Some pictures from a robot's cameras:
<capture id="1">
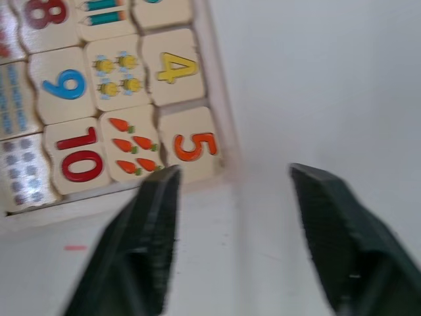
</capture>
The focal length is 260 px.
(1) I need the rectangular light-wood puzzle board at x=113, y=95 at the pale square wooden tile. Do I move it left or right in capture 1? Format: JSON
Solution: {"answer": "right"}
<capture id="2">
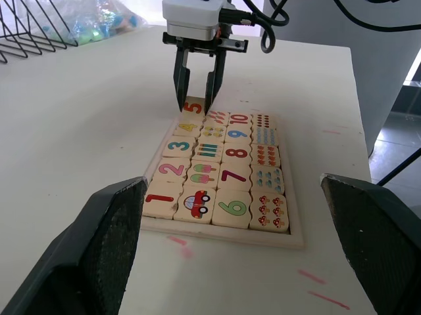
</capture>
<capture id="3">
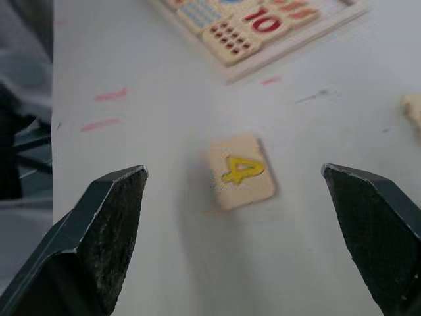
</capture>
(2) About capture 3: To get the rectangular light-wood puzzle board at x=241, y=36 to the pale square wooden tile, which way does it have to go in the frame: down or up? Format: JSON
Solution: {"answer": "down"}
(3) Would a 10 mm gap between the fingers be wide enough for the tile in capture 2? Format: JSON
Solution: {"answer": false}
